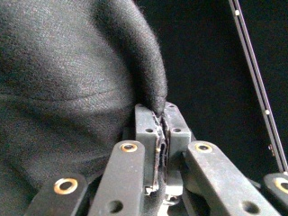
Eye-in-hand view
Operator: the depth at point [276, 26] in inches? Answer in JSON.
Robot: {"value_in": 39.4}
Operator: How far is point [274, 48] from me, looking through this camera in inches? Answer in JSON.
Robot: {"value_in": 40.2}
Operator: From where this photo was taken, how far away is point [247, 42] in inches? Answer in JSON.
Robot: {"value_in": 41.8}
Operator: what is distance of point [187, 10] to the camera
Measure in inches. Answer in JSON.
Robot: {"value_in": 45.3}
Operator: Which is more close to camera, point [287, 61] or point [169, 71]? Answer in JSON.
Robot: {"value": "point [287, 61]"}
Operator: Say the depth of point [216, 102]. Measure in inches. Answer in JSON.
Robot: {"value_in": 46.6}
